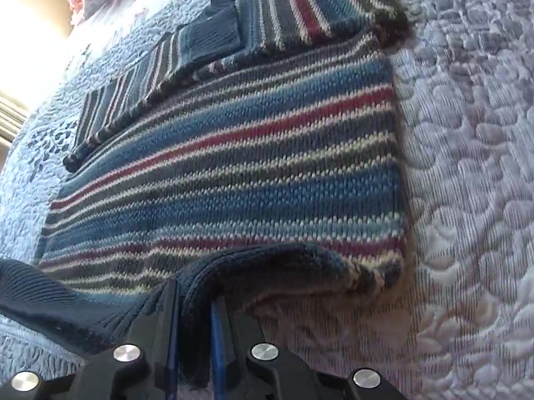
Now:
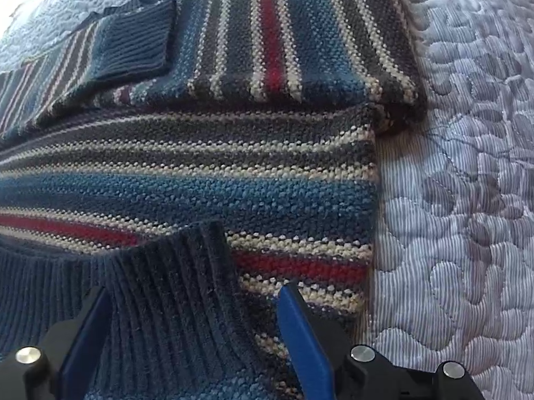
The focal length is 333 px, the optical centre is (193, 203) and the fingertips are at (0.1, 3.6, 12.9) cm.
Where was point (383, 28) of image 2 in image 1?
out of view
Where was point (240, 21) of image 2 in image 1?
[283, 7]
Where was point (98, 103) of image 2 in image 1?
[197, 77]
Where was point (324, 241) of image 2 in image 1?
[363, 89]
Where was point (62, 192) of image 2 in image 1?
[182, 131]
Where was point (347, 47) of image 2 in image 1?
[353, 4]
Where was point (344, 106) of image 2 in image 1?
[357, 31]
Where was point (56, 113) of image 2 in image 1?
[164, 91]
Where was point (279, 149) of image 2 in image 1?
[326, 62]
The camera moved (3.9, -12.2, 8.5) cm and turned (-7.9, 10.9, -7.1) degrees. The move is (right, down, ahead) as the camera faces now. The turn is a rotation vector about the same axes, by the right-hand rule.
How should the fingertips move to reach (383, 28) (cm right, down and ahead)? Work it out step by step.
Same point in image 1: out of view, so can't triangulate
Depth ≈ 17.0 cm
Right of the camera ≈ 12.5 cm
Down from the camera ≈ -11.5 cm
Offset = (right, down, depth) - fingertips = (12.5, -11.5, 17.0) - (0.1, 3.6, 12.9) = (12.4, -15.1, 4.1) cm
Between the fingers? no
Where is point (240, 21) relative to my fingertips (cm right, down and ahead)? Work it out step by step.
Same point in image 1: (283, 7)
Lens distortion: too large to triangulate
Depth ≈ 23.2 cm
Right of the camera ≈ 3.7 cm
Down from the camera ≈ -14.3 cm
Offset = (right, down, depth) - fingertips = (3.7, -14.3, 23.2) - (0.1, 3.6, 12.9) = (3.6, -17.9, 10.3) cm
Between the fingers? no
